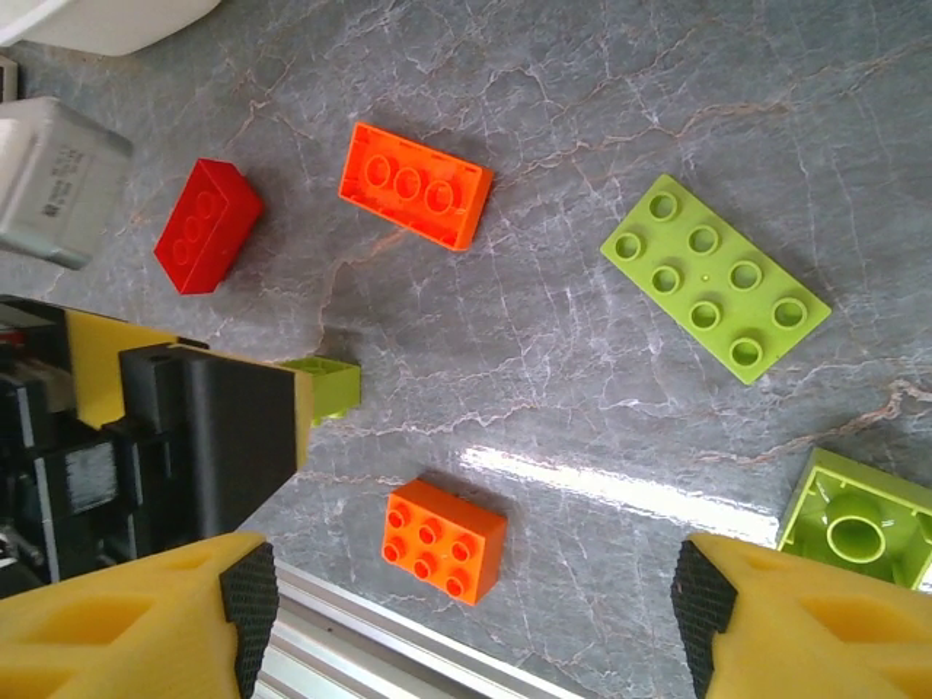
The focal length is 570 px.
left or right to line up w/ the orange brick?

Compared with the jaws, the orange brick is off to the left.

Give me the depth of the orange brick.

From the viewpoint of this photo, the orange brick is 228 mm away.

